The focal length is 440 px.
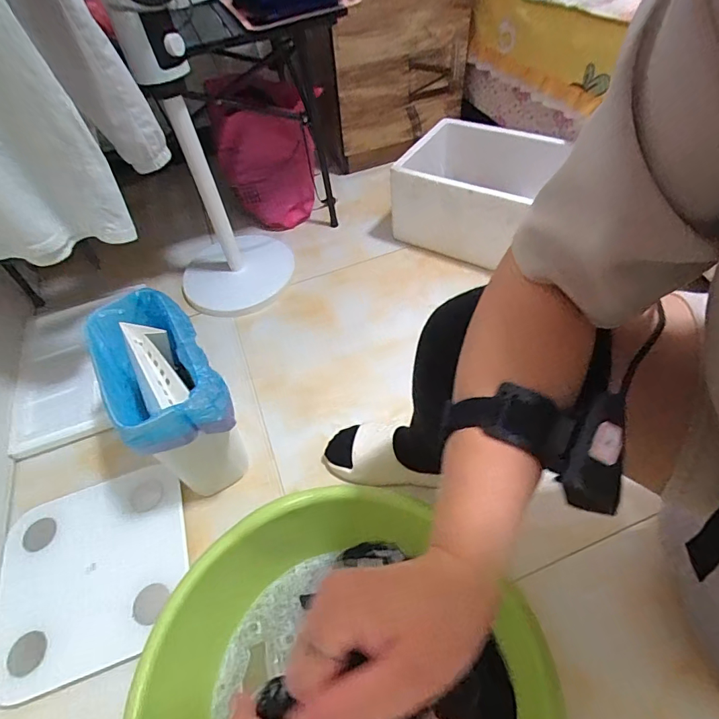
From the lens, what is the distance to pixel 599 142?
24.0 cm

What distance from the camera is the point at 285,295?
1077 millimetres

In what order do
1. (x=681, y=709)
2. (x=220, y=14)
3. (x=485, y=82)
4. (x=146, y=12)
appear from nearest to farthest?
(x=681, y=709) → (x=146, y=12) → (x=220, y=14) → (x=485, y=82)

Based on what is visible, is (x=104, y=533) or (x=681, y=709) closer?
(x=681, y=709)

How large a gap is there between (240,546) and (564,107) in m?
1.115

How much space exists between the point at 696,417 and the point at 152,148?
2.702 feet

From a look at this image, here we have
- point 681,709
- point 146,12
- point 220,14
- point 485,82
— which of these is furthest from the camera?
point 485,82

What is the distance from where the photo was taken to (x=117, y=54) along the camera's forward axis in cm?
65.8

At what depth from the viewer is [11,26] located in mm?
517

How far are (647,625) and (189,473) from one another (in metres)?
0.747

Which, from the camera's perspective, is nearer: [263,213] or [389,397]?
[389,397]

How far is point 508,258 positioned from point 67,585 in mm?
793

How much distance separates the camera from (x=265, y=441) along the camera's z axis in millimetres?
835

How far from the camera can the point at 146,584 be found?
2.252 ft

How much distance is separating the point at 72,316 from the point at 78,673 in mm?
776

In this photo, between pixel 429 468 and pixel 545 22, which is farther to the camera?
pixel 545 22

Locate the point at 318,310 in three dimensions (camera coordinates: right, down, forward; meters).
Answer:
(-0.094, -0.115, 1.029)

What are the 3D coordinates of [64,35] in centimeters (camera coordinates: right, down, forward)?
(-39.7, -43.6, 59.7)

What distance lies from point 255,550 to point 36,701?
0.373 metres

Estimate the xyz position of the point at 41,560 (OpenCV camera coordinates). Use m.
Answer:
(-0.514, 0.324, 0.715)

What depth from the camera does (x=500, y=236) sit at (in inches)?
38.68

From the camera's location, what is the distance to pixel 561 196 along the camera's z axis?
26.3 centimetres

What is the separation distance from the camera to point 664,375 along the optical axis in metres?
0.377
